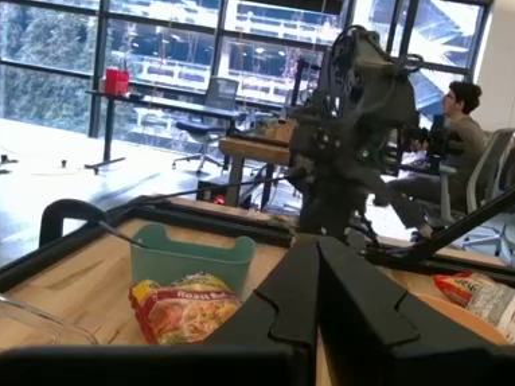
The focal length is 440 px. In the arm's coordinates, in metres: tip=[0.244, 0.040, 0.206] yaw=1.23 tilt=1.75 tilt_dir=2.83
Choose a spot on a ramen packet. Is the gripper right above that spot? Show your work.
Ramen packet: at (184, 310)
Where the gripper would land: below the picture
Gap right in the picture ≈ -0.079 m
Gap up in the picture ≈ 0.287 m
Picture right, in the arm's axes = (cos(yaw), sin(yaw)) = (cos(1.23), sin(1.23)) = (0.334, 0.942)
Picture up, in the arm's axes = (-sin(yaw), cos(yaw)) = (-0.942, 0.334)
Move = gap right × picture right + gap up × picture up = -0.079 × (0.334, 0.942) + 0.287 × (-0.942, 0.334) = (-0.297, 0.021) m
Goal = tip + move = (0.244, 0.040) + (-0.297, 0.021) = (-0.053, 0.061) m
Length of the move = √((-0.297)² + 0.021²) = 0.298 m
Lined up (within 0.02 m)? 0.298 ≥ 0.02, so no
